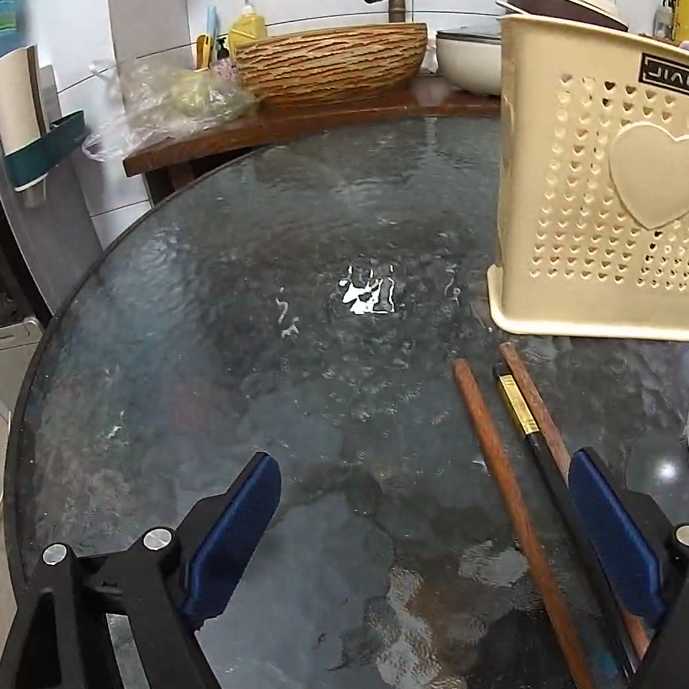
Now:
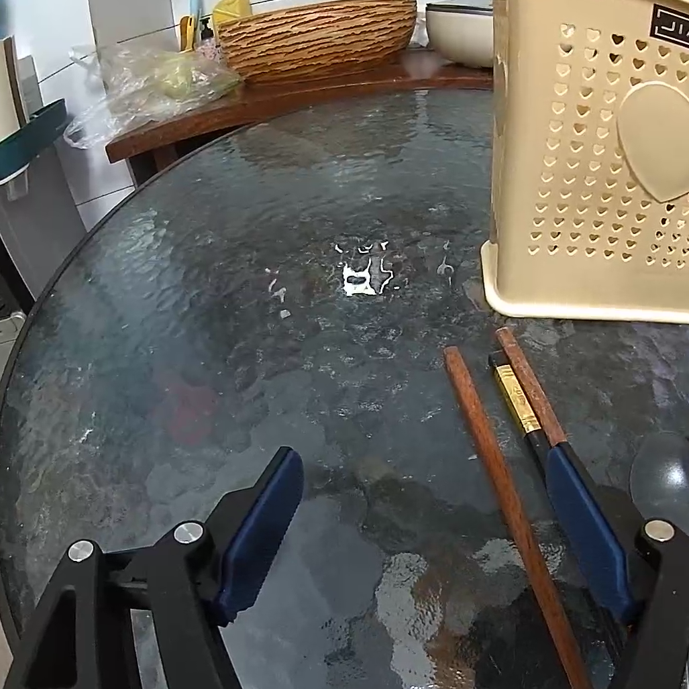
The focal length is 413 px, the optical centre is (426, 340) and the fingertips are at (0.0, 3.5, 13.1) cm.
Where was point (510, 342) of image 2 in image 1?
[513, 356]
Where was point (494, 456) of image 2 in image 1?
[498, 455]
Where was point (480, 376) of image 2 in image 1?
[485, 385]
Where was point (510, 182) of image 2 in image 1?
[513, 212]
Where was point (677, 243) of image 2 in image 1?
[665, 266]
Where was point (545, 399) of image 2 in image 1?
[543, 406]
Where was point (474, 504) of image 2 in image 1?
[479, 500]
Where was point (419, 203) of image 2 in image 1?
[430, 228]
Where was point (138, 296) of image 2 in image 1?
[163, 307]
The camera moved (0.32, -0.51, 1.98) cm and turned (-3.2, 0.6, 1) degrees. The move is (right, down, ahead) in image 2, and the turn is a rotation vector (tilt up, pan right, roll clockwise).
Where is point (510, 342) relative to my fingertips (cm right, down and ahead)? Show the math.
Same point in image 1: (513, 356)
Lens distortion: small
Without the rotation = (513, 356) rotated by (3.2, -0.6, -1) degrees = (509, 331)
Parallax in y = 331 - 342 = -11 px
Pixels from centre = 331 - 340 = -9 px
Depth = (focal length * move down - pixels from centre * move ahead) / parallax = (413 * (-0.51) - (-9) * 1.98) / (-11) = (-210.63 - (-17.82)) / (-11) = -192.81 / (-11) = 17.5 cm
Right of the camera = (x - centre x) * depth / focal length = (510 - 426) * 17.5 / 413 = 3.6 cm
Down from the camera = (y - centre y) * depth / focal length = (342 - 340) * 17.5 / 413 = 0.1 cm
Offset = (right, down, depth) - fingertips = (3.6, 0.1, 17.5) - (0.0, 3.5, 13.1) = (3.6, -3.4, 4.4) cm
Between the fingers? no
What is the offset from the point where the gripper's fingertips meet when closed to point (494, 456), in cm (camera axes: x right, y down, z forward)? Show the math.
Same point in image 1: (498, 455)
Lens distortion: small
Without the rotation = (498, 455) rotated by (3.2, -0.6, -1) degrees = (494, 429)
Parallax in y = 429 - 456 = -27 px
Pixels from centre = 429 - 340 = 89 px
Depth = (focal length * move down - pixels from centre * move ahead) / parallax = (413 * (-0.51) - 89 * 1.98) / (-27) = (-210.63 - 176.22) / (-27) = -386.85 / (-27) = 14.3 cm
Right of the camera: about 2.4 cm
Down from the camera: about 4.2 cm
Offset = (right, down, depth) - fingertips = (2.4, 4.2, 14.3) - (0.0, 3.5, 13.1) = (2.4, 0.7, 1.2) cm
Between the fingers? maybe
